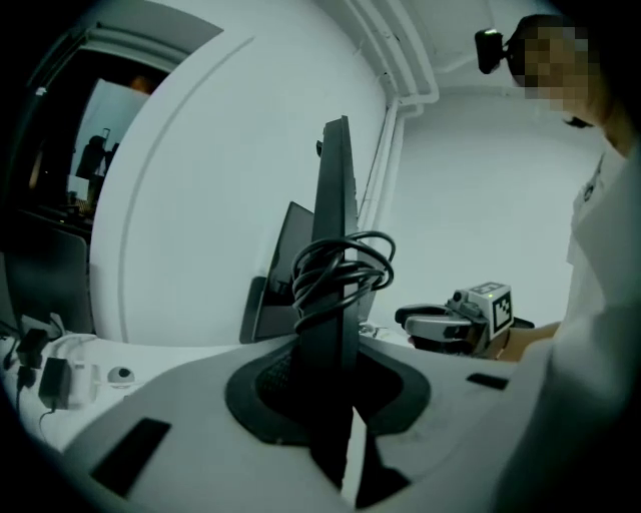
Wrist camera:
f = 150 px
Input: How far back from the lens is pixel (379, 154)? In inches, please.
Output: 36.8 inches
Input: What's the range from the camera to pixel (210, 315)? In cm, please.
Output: 42.9 centimeters
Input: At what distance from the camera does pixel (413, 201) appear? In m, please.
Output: 1.002 meters
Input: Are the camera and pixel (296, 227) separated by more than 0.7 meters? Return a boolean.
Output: false
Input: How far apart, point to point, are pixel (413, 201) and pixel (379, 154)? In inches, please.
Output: 17.1 inches
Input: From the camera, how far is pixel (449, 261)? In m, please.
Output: 0.810 meters
